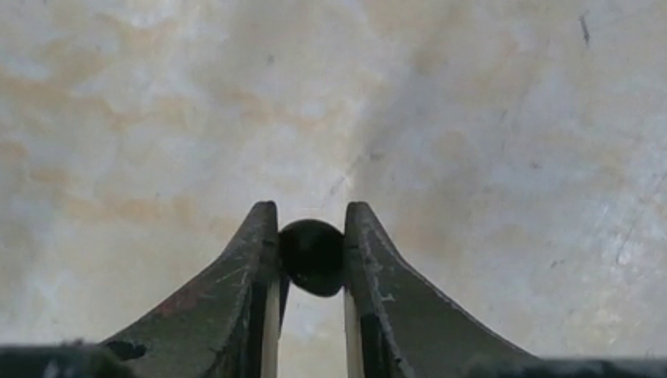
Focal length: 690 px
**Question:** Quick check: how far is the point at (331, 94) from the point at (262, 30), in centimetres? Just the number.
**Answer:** 2.8

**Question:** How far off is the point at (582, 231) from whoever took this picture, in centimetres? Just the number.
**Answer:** 19.4

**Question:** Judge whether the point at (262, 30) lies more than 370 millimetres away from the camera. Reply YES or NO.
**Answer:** NO.

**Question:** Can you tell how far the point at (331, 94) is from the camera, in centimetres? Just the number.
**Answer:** 20.1

